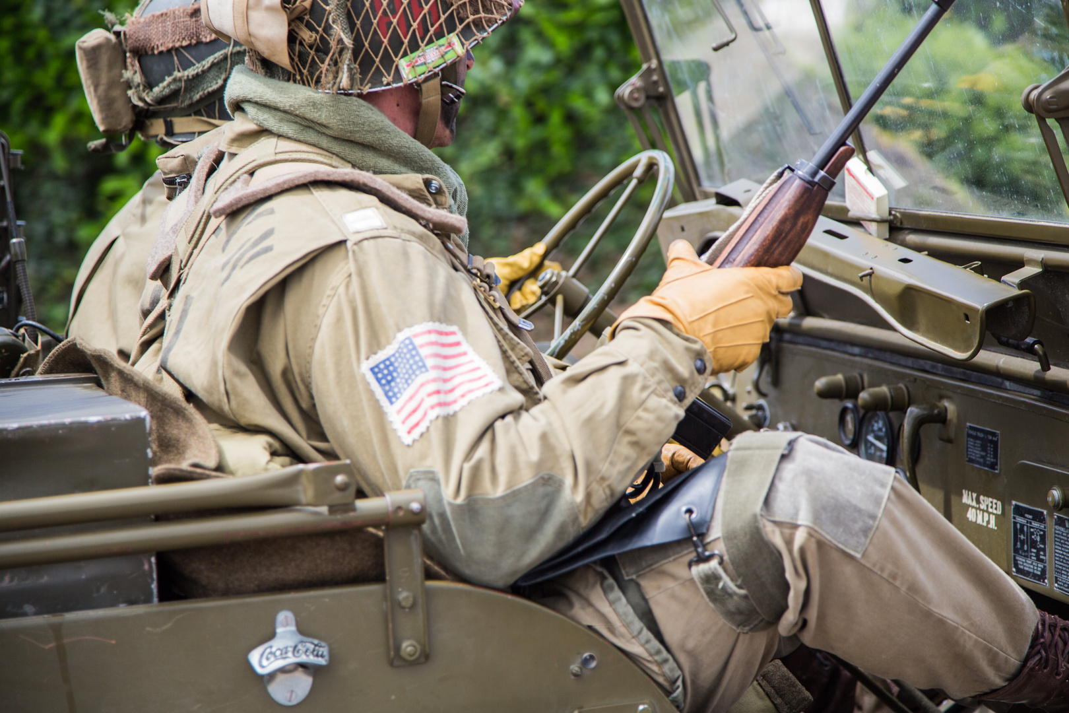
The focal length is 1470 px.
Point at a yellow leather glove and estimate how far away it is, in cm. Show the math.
Position in the image: (720, 305)
Edges: (632, 305), (788, 313)
Span in the image = √((788 - 632)² + (313 - 305)²) = 156 px
Real span ≈ 13.0 cm
Depth = focal length · real span / span in the image = 1470 · 13.0 / 156 = 122.5 cm
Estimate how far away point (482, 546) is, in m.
1.08
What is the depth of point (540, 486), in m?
1.08
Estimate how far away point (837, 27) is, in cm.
161.2
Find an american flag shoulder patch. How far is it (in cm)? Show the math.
Position in the image: (427, 377)
Edges: (375, 395), (481, 357)
Span in the image = √((481 - 375)² + (395 - 357)²) = 113 px
Real span ≈ 8.3 cm
Depth = focal length · real span / span in the image = 1470 · 8.3 / 113 = 108.0 cm
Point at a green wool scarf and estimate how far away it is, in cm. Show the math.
Position in the image: (338, 129)
Edges: (229, 81), (466, 191)
Span in the image = √((466 - 229)² + (191 - 81)²) = 261 px
Real span ≈ 22.3 cm
Depth = focal length · real span / span in the image = 1470 · 22.3 / 261 = 125.6 cm
